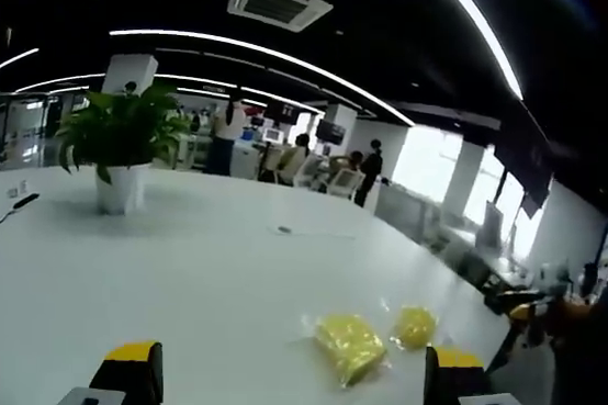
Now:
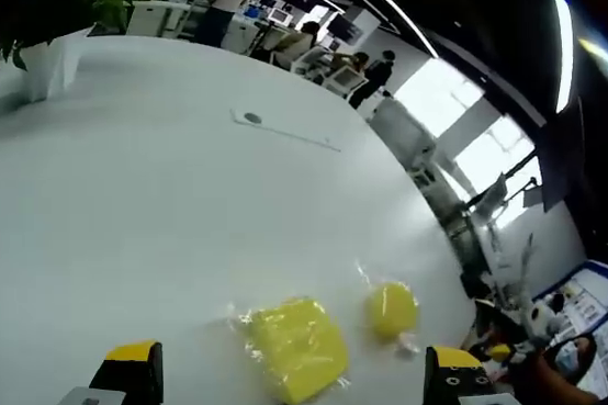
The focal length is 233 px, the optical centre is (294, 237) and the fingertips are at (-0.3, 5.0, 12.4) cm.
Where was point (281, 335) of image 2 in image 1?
[337, 332]
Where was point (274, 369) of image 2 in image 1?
[337, 351]
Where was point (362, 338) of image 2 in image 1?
[397, 346]
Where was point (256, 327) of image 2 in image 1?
[323, 328]
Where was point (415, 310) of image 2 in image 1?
[436, 324]
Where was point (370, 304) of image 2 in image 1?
[397, 326]
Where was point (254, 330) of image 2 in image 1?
[322, 330]
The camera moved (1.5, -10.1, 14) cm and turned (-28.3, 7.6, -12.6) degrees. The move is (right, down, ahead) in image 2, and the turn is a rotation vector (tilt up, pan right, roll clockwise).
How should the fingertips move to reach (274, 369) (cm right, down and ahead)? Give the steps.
Same point in image 1: (337, 351)
Lens distortion: noticeable, but triangulation still works here
With the camera's turn undone = (337, 351) rotated by (28.3, -7.6, 12.6) degrees = (292, 231)
Parallax in y = 231 − 369 = -138 px
Pixels from centre = 231 − 237 = -6 px
Depth = (focal length × move down − pixels from centre × move ahead) / parallax = (233 × (-10.1) − (-6) × 14) / (-138) = (-2353.3 − (-84)) / (-138) = -2269.3 / (-138) = 16.4 cm
Right of the camera ≈ -1.6 cm
Down from the camera ≈ 10.6 cm
Offset = (right, down, depth) − fingertips = (-1.6, 10.6, 16.4) − (-0.3, 5.0, 12.4) = (-1.3, 5.6, 4.0) cm
Between the fingers? no
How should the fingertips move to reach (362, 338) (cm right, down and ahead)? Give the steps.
Same point in image 1: (397, 346)
Lens distortion: too large to triangulate
Estimated depth ≈ 27.4 cm
Right of the camera ≈ 8.9 cm
Down from the camera ≈ 13.2 cm
Offset = (right, down, depth) − fingertips = (8.9, 13.2, 27.4) − (-0.3, 5.0, 12.4) = (9.2, 8.2, 15.0) cm
Between the fingers? no
